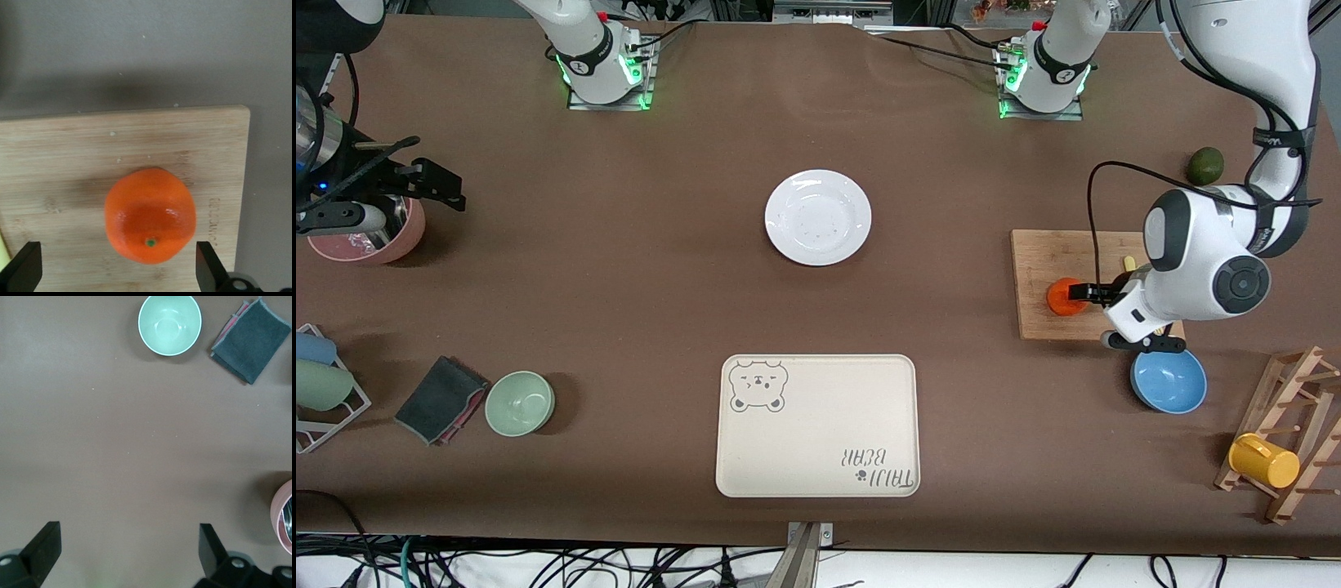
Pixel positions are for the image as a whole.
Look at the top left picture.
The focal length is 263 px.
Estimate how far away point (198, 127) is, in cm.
21.9
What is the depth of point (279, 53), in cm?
21.3
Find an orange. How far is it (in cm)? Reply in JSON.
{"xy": [150, 214], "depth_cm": 18.7}
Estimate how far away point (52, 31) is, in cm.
20.3
